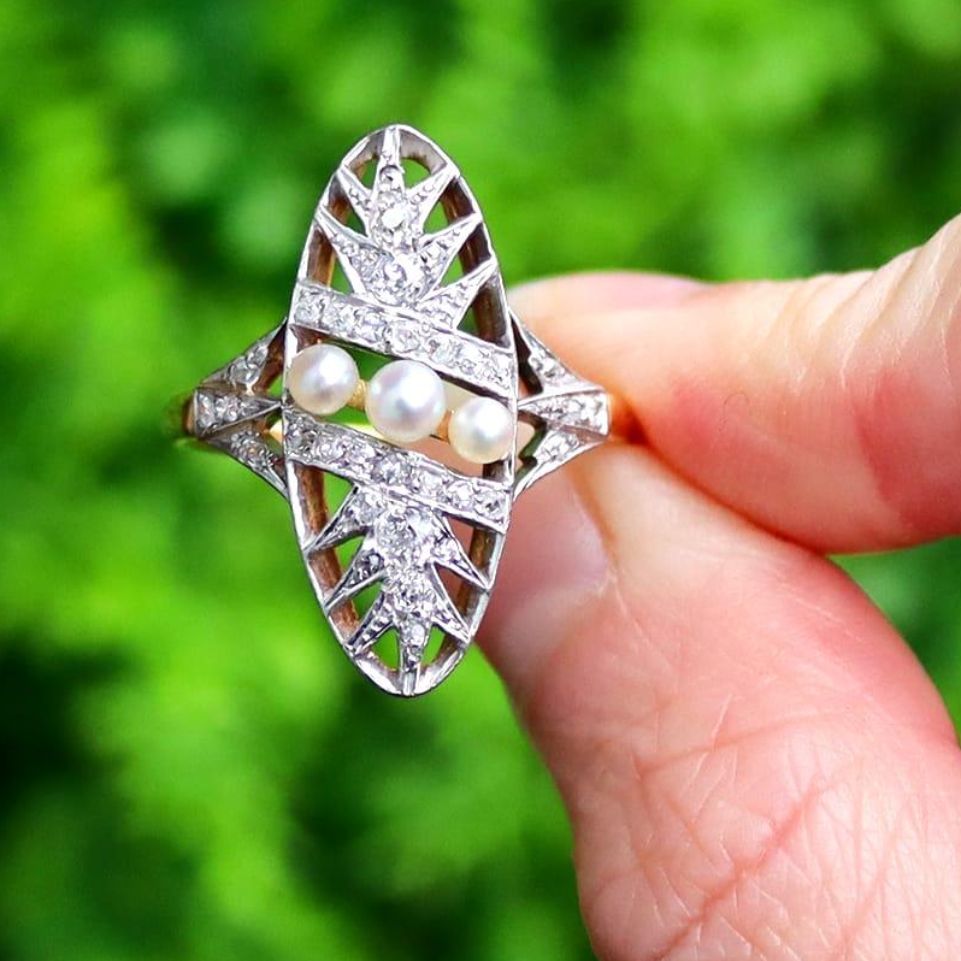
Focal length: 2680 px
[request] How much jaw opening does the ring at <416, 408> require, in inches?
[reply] 0.8 inches
